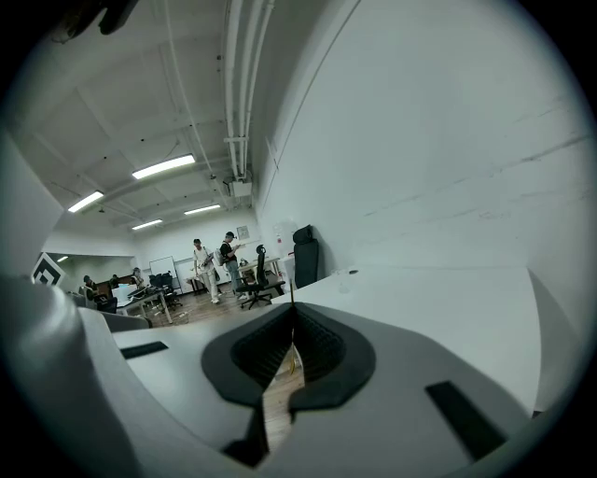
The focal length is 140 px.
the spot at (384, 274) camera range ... 24.0in
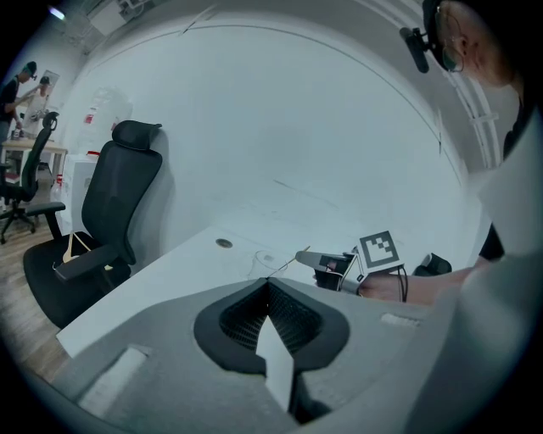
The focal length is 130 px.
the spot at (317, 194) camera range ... 23.1in
